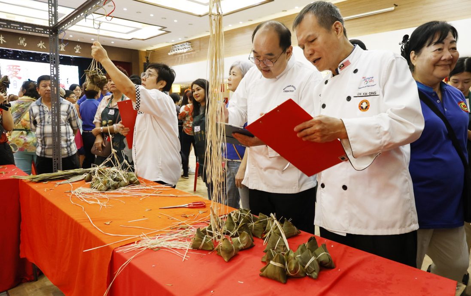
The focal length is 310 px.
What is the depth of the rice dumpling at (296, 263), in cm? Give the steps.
Edges: (289, 249), (301, 277)
True size: about 8.1 cm
Apparent size = sqrt((301 - 289)^2 + (277 - 249)^2) = 30 px
Depth = focal length * true size / apparent size = 310 * 8.1 / 30 = 83.7 cm
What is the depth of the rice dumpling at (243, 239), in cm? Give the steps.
Edges: (237, 246), (252, 236)
True size: about 6.0 cm
Apparent size = sqrt((252 - 237)^2 + (246 - 236)^2) = 18 px
Depth = focal length * true size / apparent size = 310 * 6.0 / 18 = 103.3 cm
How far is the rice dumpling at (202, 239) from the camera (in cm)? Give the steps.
Edges: (190, 244), (214, 244)
True size: about 8.0 cm
Apparent size = 214 - 190 = 24 px
Depth = focal length * true size / apparent size = 310 * 8.0 / 24 = 103.3 cm
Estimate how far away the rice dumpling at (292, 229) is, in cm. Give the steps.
Edges: (285, 220), (299, 234)
True size: about 7.2 cm
Apparent size = sqrt((299 - 285)^2 + (234 - 220)^2) = 20 px
Depth = focal length * true size / apparent size = 310 * 7.2 / 20 = 111.6 cm
